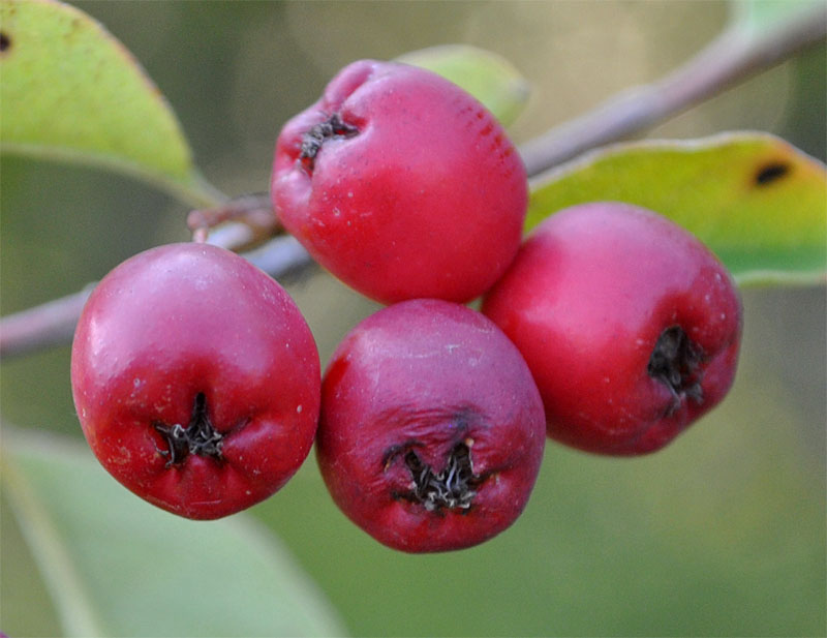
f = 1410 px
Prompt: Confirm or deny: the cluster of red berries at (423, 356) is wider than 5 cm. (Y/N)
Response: N

